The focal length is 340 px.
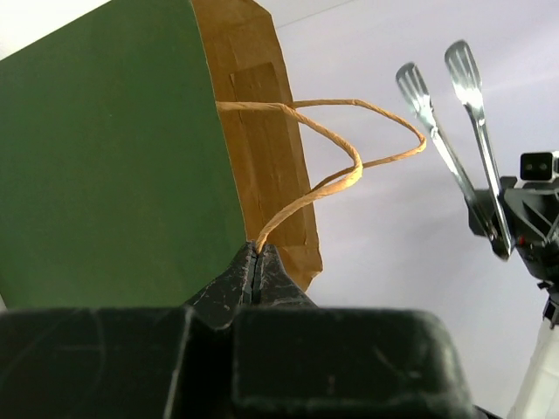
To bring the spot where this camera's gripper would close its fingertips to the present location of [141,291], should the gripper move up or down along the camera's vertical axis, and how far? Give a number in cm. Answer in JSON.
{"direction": "down", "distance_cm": 3.3}

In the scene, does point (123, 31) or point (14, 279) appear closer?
point (123, 31)

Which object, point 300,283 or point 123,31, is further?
point 300,283

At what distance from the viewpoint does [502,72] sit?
0.648 meters

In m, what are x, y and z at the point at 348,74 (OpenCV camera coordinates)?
(0.169, -0.310, 0.766)

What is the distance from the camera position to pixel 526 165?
48.8cm

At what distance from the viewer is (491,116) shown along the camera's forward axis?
0.668m

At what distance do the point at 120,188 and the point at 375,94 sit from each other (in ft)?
2.224

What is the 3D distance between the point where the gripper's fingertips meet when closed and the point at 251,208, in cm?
15.4

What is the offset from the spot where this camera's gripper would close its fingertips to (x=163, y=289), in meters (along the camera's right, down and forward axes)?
(-0.060, 0.029, 0.056)

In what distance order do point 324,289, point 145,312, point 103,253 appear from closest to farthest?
point 145,312
point 103,253
point 324,289

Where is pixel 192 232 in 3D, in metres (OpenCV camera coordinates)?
(-0.044, 0.011, 0.186)

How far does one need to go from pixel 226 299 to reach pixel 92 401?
0.056 meters

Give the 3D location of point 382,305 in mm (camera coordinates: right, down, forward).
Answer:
(264, 223, 827)

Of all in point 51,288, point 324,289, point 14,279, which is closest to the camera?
point 51,288

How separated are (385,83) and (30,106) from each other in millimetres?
686

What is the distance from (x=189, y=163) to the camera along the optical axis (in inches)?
7.03

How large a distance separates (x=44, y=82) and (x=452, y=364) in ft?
0.873

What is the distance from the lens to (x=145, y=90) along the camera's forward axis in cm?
18.0

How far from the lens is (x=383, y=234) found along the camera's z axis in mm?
797

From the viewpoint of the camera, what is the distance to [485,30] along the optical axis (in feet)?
2.129

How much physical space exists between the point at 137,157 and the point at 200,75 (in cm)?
6.0

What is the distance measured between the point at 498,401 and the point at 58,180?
3.096 feet

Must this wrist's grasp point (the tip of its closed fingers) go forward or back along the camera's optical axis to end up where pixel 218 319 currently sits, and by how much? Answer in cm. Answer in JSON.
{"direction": "back", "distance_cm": 7.9}

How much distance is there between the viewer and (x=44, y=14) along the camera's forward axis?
374 millimetres

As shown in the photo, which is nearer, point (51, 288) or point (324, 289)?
point (51, 288)

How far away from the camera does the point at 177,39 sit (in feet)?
0.542
